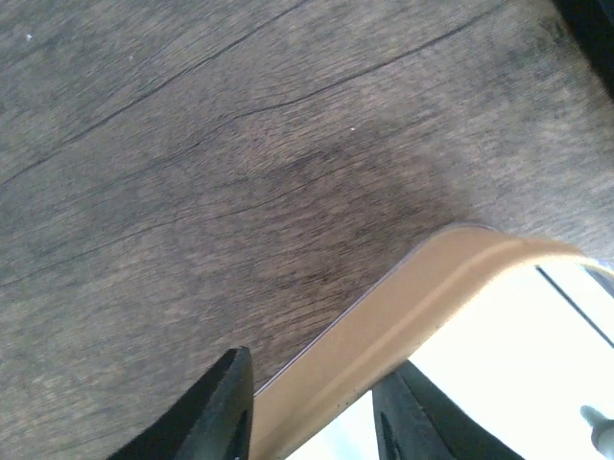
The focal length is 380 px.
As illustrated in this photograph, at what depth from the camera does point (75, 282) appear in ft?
0.48

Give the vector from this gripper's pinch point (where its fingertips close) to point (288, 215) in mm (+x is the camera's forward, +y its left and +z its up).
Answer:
(38, 9, 41)

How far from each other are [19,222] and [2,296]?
0.03m

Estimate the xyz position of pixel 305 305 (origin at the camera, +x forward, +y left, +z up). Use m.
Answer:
(0.136, 0.002, -0.026)

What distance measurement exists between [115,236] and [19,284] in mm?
47

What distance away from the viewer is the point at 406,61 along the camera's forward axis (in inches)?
4.84

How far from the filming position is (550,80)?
0.389 feet

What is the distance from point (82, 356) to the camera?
148 mm

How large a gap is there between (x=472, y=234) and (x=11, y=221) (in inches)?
6.67

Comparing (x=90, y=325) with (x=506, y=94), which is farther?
(x=90, y=325)

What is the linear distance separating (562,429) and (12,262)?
21.3 centimetres

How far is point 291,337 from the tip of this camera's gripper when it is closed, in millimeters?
44

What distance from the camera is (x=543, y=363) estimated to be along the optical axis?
4.97 inches

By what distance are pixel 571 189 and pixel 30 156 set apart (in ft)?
0.64

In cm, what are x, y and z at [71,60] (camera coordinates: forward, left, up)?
(13.6, 8.8, 6.3)

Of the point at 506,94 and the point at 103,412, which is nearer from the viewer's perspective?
the point at 506,94

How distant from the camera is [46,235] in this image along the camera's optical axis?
0.14 m

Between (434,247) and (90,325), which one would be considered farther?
(90,325)

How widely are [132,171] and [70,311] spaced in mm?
62

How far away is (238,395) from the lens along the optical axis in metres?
0.08

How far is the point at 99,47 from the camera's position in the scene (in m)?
0.13

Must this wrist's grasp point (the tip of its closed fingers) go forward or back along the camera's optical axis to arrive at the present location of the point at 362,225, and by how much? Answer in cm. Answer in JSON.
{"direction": "forward", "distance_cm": 3.5}

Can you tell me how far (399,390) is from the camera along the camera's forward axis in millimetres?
70

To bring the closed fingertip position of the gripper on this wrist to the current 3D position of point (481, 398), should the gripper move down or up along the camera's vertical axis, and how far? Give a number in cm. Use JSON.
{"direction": "down", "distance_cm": 2.3}

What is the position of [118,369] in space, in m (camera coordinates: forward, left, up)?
(0.147, 0.076, -0.054)
